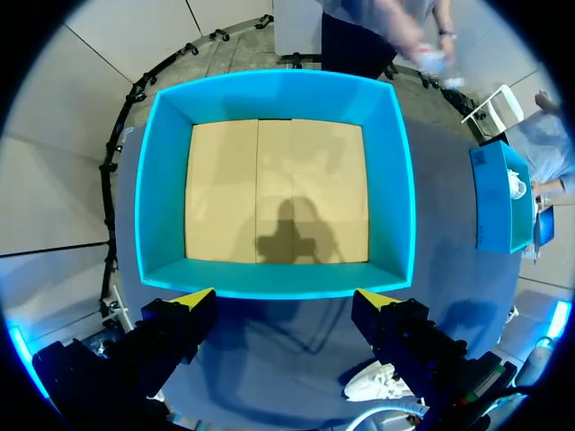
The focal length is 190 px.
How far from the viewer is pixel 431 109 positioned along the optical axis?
44.92 inches

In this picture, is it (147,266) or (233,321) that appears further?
(233,321)

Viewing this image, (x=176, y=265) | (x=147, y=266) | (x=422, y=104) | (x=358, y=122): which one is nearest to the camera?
(x=147, y=266)

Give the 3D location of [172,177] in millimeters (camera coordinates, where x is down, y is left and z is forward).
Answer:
(-75, 202, 287)

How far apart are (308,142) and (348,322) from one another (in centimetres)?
37.5

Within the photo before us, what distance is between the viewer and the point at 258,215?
0.338 metres

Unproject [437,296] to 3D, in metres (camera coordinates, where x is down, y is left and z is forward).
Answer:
(0.199, -0.391, 0.345)

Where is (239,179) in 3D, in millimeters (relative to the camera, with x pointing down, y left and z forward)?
(-75, 86, 338)

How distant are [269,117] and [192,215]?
24.3 centimetres

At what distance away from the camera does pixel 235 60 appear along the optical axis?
114.1 centimetres

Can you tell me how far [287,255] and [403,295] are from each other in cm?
28.6

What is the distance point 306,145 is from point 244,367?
1.668 ft

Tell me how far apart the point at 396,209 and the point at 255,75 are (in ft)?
0.913

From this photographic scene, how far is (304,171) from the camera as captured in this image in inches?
13.37

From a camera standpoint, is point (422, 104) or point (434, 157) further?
point (422, 104)

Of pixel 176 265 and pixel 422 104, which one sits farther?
pixel 422 104

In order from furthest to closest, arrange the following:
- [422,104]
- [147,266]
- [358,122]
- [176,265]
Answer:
1. [422,104]
2. [358,122]
3. [176,265]
4. [147,266]

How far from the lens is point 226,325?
34.2 cm

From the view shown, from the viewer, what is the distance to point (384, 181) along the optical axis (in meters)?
0.276

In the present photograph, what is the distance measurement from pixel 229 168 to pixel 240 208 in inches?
3.16

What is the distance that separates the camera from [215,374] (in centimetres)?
34.1

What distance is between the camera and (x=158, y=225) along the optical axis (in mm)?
251

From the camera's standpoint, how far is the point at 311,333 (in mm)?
343
